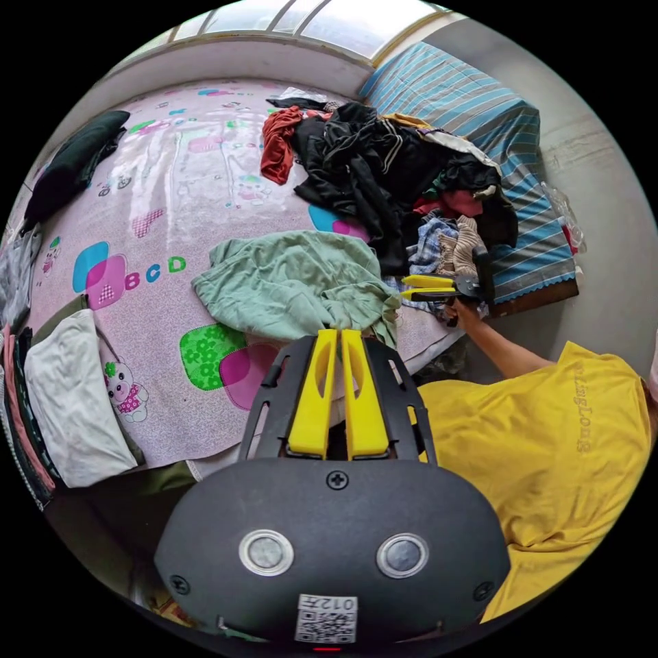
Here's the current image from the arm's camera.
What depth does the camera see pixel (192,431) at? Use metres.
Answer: 0.349 m
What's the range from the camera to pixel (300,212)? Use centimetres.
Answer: 59.4 cm
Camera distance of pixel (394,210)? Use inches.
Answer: 28.3 in
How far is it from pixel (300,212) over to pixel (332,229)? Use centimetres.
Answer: 12.9 cm
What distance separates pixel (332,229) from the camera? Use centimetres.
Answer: 63.2 cm
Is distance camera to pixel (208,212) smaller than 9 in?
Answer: no
